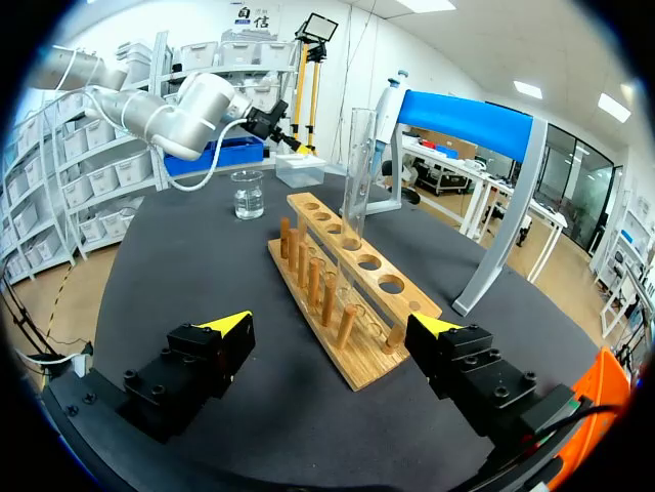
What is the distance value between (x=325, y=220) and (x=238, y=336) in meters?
0.173

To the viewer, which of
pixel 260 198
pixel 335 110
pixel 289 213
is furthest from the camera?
pixel 335 110

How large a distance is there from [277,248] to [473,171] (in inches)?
67.94

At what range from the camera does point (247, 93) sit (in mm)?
1285

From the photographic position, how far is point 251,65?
1182 mm

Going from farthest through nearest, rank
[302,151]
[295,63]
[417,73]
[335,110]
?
[417,73]
[335,110]
[295,63]
[302,151]

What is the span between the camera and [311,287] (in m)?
0.213

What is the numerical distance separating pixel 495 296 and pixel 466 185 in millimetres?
3831

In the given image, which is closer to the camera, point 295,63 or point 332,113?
point 295,63

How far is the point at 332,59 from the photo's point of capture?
6.175ft

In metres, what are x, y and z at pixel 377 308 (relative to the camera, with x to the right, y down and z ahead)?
(0.055, 0.084, 0.250)

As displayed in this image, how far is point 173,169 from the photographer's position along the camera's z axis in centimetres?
128.0

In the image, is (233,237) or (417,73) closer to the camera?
(233,237)

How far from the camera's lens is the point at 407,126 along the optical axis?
9.730 feet

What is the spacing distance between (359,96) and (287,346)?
9.552ft

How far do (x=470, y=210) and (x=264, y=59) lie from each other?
2.122 meters

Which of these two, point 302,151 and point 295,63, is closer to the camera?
point 302,151

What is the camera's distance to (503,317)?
230 mm

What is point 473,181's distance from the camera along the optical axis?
3.389 m

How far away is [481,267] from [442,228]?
0.791ft

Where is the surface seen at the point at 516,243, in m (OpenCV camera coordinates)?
(2.415, 0.059, 2.063)

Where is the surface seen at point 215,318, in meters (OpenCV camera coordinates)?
(-0.133, 0.090, 0.209)

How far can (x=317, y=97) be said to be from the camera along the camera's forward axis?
208.9 cm
